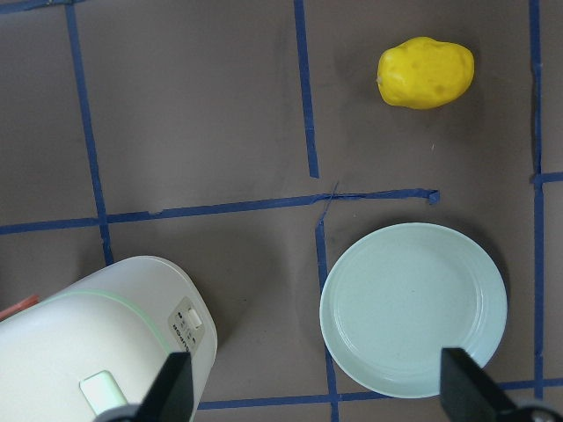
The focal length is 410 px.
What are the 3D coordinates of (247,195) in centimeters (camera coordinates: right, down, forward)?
(-4.4, -1.4, 45.2)

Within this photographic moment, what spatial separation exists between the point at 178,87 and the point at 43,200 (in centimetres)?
20.4

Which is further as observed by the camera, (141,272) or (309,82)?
(309,82)

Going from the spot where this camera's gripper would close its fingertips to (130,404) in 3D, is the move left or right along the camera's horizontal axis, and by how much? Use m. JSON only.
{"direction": "left", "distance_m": 0.124}

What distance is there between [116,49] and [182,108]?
9.3cm

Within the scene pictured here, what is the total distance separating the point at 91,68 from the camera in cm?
43.8

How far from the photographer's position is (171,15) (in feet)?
1.397

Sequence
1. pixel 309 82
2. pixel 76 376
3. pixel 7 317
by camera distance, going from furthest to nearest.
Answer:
pixel 309 82, pixel 7 317, pixel 76 376

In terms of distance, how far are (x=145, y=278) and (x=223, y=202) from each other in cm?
12.2

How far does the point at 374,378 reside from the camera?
0.461 m

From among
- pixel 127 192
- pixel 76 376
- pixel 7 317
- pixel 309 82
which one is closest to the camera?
pixel 76 376

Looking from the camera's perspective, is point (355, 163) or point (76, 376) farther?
point (355, 163)

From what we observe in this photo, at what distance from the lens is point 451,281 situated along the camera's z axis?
0.448 metres

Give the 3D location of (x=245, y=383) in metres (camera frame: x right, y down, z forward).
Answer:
(-0.049, 0.211, 0.488)

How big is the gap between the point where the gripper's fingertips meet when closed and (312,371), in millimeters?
348

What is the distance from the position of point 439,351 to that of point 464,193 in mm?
181

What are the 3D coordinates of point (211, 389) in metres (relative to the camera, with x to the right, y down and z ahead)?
(-0.091, 0.219, 0.491)

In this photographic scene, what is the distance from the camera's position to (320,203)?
17.70 inches

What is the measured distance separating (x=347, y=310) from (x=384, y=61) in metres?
0.264

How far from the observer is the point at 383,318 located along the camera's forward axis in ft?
1.505

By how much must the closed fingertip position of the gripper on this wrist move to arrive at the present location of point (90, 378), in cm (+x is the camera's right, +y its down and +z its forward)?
(-15.2, 6.3, 13.2)

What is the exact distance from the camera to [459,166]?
0.435 metres

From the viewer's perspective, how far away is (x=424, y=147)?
1.424ft

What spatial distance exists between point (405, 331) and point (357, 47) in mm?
315

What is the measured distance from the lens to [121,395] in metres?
0.293

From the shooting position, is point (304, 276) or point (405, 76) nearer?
point (405, 76)

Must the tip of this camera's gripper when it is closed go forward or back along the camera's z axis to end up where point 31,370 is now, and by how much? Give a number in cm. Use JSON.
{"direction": "forward", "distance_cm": 13.4}
